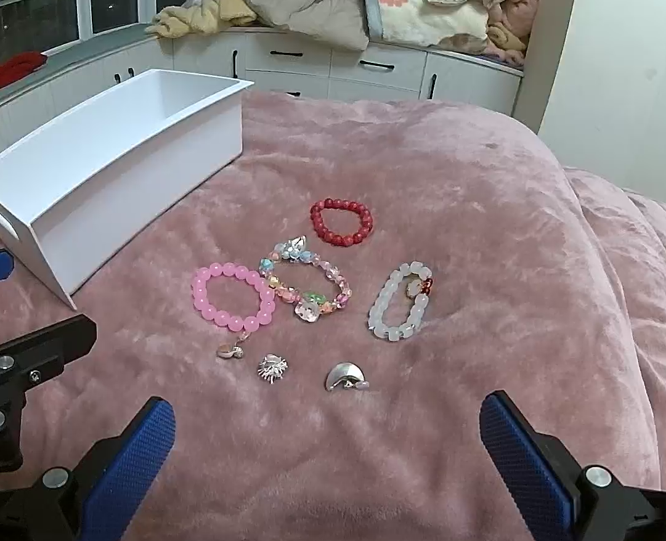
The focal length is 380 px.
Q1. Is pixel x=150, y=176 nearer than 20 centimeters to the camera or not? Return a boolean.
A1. False

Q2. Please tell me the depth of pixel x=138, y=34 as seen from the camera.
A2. About 125.9 centimeters.

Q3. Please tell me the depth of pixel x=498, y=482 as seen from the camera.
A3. About 17.2 centimeters.

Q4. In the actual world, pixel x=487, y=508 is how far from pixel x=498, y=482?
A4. About 1.6 centimeters.

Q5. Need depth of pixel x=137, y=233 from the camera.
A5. About 34.2 centimeters.

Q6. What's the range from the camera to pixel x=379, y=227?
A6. About 36.5 centimeters.

